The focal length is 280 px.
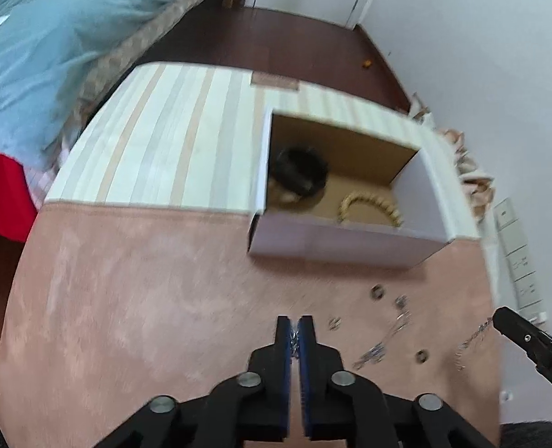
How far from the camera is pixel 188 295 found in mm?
219

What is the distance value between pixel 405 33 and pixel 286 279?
176.6cm

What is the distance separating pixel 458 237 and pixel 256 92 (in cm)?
34.9

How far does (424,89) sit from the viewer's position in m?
1.139

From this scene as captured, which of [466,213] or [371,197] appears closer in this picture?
[371,197]

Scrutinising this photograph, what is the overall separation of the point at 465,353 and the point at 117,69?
70.8 centimetres

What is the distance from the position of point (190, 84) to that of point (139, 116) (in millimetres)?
95

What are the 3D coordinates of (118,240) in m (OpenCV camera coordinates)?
(-0.146, 0.012, 0.228)

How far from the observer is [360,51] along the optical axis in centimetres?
168.0

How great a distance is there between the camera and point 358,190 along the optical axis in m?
0.316

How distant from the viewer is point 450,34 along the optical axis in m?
0.892

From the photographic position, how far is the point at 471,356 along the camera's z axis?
0.240 m

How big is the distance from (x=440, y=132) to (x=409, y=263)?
71.1cm

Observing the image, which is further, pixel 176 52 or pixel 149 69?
pixel 176 52

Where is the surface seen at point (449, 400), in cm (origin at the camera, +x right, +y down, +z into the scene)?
(18.2, 18.3, 20.9)

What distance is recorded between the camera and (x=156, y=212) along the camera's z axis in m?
0.251

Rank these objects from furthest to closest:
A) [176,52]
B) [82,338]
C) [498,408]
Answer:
[176,52] → [498,408] → [82,338]

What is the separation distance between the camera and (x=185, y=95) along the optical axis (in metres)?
0.345

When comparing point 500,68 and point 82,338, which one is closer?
point 82,338

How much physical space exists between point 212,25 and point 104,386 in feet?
6.351

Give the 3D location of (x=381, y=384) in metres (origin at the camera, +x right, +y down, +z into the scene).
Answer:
(0.094, 0.144, 0.210)

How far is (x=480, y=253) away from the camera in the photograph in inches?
12.72

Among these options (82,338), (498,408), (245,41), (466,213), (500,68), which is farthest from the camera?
(245,41)
